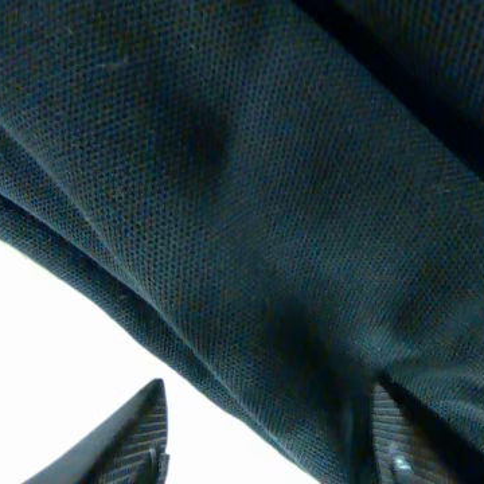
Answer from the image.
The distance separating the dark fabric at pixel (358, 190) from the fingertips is 4.9 cm.
